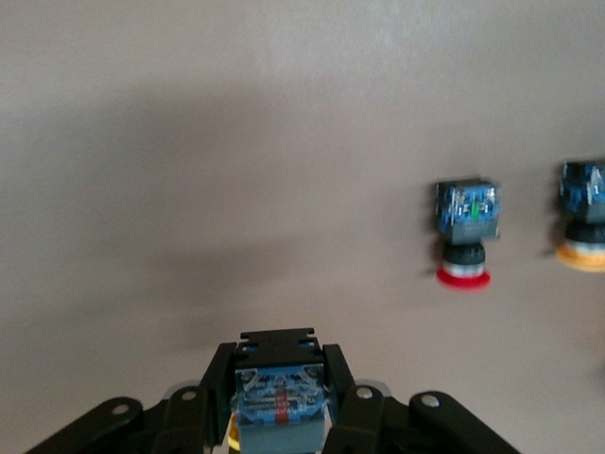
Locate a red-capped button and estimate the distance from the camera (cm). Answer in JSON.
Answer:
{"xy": [463, 236], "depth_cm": 24.5}

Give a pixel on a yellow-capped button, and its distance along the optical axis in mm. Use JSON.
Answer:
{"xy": [581, 219], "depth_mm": 260}

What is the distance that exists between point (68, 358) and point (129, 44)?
243 millimetres

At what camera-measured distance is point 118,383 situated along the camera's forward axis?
1.001 ft

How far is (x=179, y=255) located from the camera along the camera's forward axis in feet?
0.870

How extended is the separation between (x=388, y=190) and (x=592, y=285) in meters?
0.204

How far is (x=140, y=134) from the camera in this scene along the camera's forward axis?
0.231 m

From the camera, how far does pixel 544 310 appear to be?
1.028 feet

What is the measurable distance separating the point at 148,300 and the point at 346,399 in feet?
0.693

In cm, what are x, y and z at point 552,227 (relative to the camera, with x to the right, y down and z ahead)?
(19.2, -0.1, 28.2)

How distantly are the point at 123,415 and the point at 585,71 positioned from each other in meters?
0.313

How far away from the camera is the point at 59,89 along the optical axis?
217mm

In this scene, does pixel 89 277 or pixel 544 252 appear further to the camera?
pixel 544 252

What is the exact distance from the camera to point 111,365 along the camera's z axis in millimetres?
297

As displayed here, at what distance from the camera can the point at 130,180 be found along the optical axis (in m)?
0.242

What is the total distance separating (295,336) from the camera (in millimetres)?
154

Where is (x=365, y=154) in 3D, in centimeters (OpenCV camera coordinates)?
(4.1, -5.0, 24.7)

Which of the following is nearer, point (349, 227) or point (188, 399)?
point (188, 399)

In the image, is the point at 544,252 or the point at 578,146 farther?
the point at 544,252
